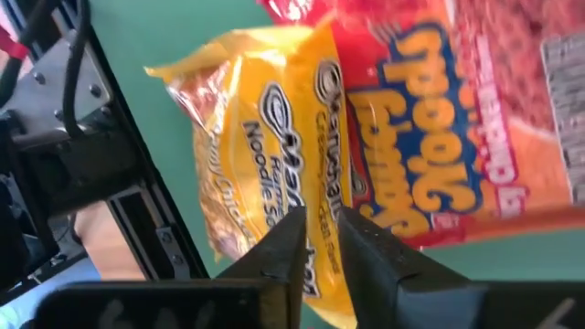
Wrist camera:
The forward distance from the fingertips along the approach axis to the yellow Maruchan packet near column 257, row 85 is 3.3 cm.
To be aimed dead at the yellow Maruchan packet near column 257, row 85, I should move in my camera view up.
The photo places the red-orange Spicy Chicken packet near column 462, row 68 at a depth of 12.9 cm.
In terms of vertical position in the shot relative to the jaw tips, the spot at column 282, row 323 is further down.
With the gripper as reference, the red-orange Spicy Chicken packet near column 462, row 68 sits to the right.
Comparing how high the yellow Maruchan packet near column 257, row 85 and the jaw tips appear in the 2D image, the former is higher.
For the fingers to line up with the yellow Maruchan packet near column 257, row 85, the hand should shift 2.6 cm left.
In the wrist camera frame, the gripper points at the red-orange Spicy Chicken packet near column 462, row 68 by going up.
